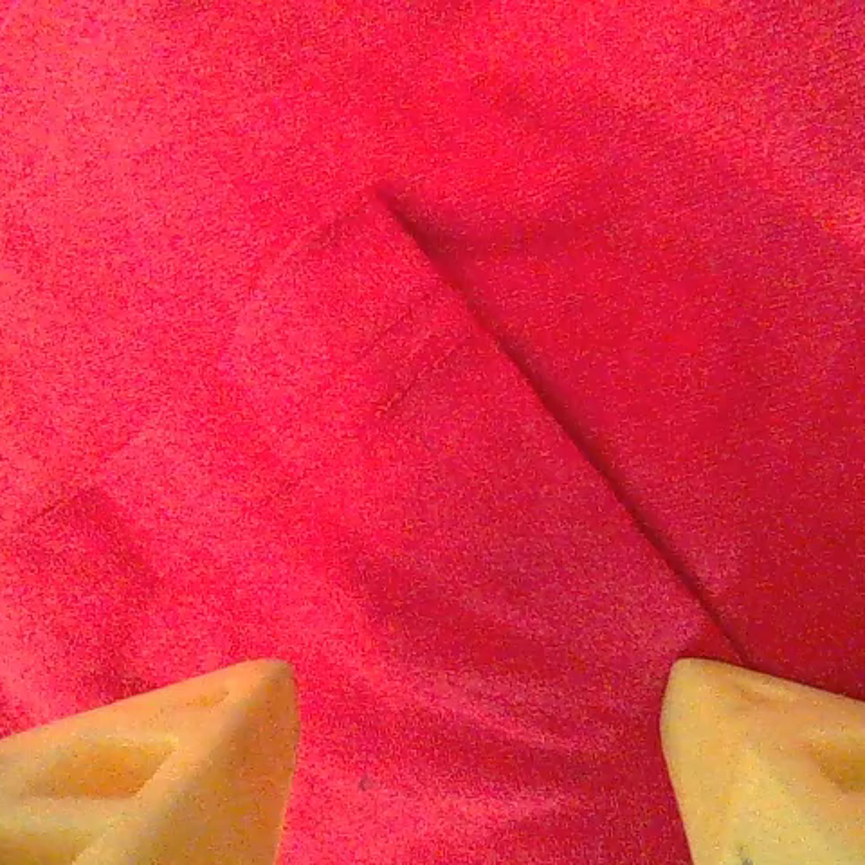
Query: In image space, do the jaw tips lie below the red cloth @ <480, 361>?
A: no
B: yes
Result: B
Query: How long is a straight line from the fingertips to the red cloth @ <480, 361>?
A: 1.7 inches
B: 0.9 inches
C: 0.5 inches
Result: A
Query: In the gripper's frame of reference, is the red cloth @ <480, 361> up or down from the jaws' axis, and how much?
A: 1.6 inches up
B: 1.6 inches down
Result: A
